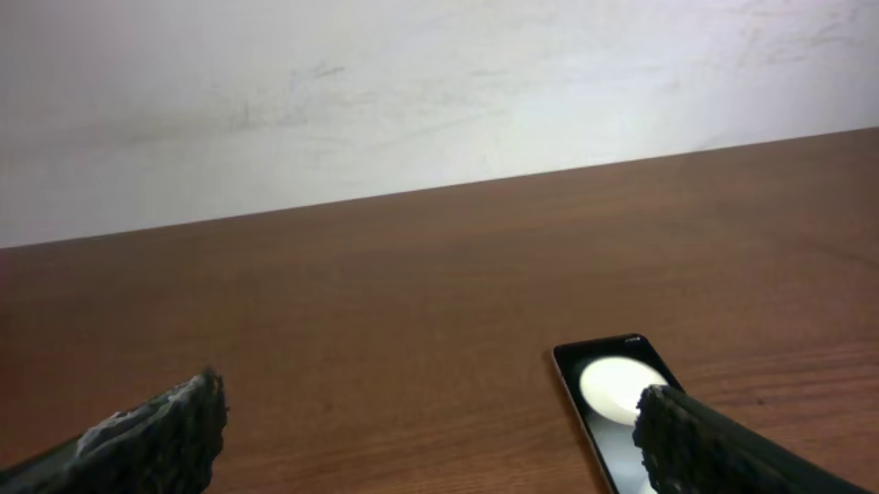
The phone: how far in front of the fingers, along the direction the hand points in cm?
~16.7 centimetres
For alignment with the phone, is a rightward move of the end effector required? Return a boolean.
True
